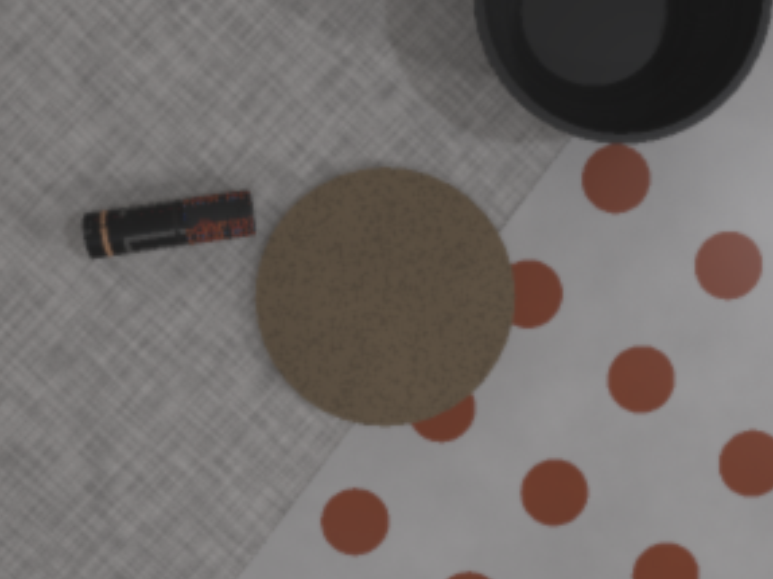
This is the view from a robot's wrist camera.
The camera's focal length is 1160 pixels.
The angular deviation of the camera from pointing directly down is 6°.
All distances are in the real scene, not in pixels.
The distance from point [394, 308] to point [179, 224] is 3.6 inches.
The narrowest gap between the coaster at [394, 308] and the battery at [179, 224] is 0.2 inches.
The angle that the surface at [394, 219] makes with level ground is 0°.
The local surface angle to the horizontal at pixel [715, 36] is 63°.
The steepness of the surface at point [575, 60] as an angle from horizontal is 0°.
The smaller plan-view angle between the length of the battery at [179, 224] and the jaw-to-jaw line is 7°.
